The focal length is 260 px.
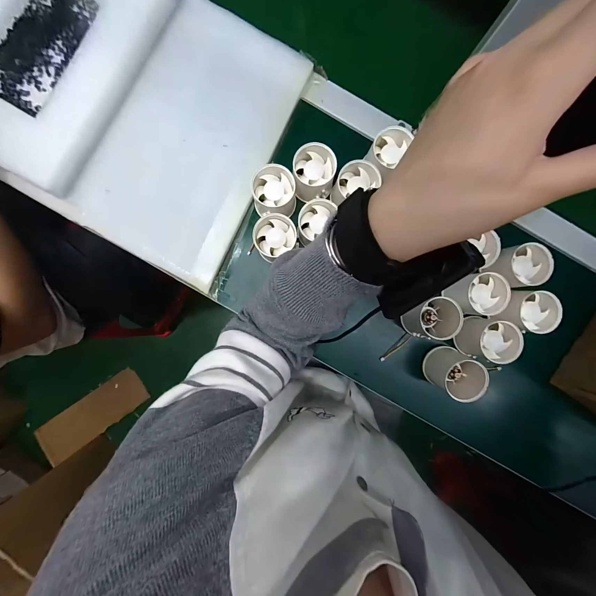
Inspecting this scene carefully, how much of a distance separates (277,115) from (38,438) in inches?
58.03

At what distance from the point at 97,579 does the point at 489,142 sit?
255 mm

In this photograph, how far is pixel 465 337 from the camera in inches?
14.02

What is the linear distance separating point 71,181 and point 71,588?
15.34 inches

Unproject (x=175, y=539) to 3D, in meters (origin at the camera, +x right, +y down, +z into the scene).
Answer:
(-0.065, 0.128, 0.137)

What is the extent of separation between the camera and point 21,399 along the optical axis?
0.99 m

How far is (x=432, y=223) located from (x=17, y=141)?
46.0 centimetres

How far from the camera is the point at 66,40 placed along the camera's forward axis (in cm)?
32.4

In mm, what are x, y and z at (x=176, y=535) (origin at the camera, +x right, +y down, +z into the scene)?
(-65, 127, 138)

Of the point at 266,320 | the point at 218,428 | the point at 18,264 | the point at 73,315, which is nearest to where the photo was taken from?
the point at 218,428

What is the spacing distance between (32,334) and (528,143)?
0.57 m

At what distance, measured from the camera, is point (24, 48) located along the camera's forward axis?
1.057 feet

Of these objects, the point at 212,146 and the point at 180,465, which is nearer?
the point at 180,465

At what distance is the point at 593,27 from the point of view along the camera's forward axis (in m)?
0.08

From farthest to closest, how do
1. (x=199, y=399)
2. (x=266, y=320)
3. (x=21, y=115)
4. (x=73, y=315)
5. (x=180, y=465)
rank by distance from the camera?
1. (x=73, y=315)
2. (x=21, y=115)
3. (x=266, y=320)
4. (x=199, y=399)
5. (x=180, y=465)

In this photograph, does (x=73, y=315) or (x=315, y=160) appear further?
(x=73, y=315)

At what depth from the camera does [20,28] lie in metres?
0.32

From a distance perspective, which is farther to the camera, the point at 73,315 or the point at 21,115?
the point at 73,315

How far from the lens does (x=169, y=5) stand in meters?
0.33

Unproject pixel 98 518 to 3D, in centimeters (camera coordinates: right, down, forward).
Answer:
(-10.5, 11.6, 13.6)

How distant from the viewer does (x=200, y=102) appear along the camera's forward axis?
33.9cm

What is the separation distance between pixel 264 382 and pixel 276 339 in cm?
4.4

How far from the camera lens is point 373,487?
9.96 inches
